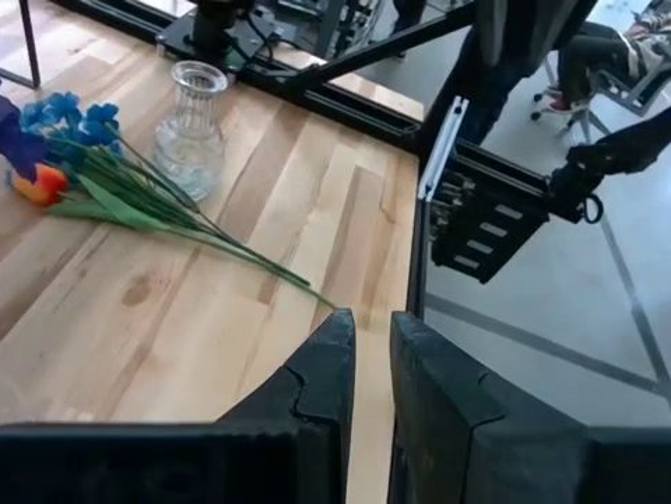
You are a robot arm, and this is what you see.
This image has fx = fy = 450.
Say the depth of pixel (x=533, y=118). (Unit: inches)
131.0

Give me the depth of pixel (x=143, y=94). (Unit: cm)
58.4

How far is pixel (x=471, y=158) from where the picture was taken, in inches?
30.1

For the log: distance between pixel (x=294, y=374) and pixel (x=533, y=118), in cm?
370.8

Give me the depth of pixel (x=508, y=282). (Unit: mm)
2010

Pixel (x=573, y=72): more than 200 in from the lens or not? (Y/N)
N

